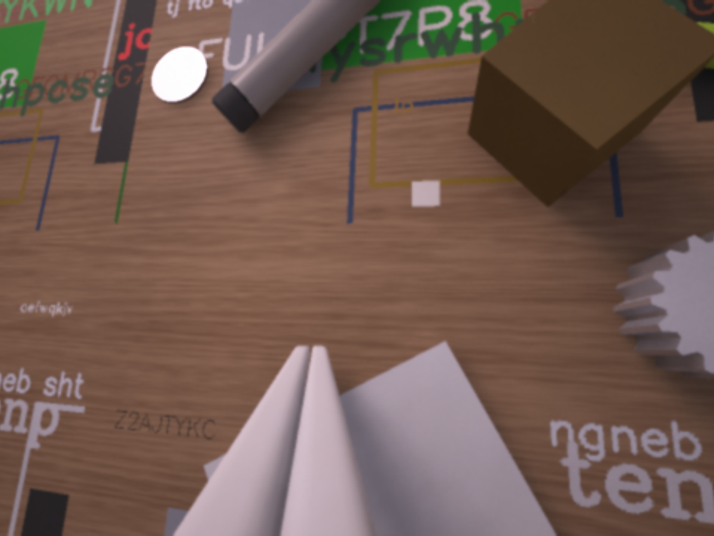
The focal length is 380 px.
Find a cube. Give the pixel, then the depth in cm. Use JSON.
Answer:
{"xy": [582, 85], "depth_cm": 8.9}

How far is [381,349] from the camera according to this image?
0.119 meters

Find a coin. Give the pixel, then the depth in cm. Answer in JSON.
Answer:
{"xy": [180, 75], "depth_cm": 15.4}

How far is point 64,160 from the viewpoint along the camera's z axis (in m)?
0.159

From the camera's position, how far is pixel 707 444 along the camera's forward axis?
100 millimetres

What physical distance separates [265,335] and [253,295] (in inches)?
0.58

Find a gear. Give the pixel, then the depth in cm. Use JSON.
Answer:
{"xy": [699, 317], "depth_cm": 9.0}

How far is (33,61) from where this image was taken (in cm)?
17.6

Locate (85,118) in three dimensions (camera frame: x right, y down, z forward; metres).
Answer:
(-0.120, -0.066, 0.162)

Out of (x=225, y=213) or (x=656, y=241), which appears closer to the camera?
(x=656, y=241)

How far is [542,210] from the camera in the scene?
0.119 meters

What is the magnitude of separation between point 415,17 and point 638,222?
0.340ft

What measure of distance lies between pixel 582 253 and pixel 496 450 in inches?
2.41

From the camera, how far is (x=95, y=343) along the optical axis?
0.451 feet

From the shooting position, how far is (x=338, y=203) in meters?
0.132

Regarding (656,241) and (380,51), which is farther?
(380,51)

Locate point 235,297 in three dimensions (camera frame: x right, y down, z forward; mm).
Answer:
(-43, 10, 131)

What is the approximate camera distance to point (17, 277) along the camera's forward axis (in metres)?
0.150

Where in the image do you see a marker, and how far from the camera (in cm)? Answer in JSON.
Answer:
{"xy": [287, 58], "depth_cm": 13.2}

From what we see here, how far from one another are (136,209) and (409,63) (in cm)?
11.8
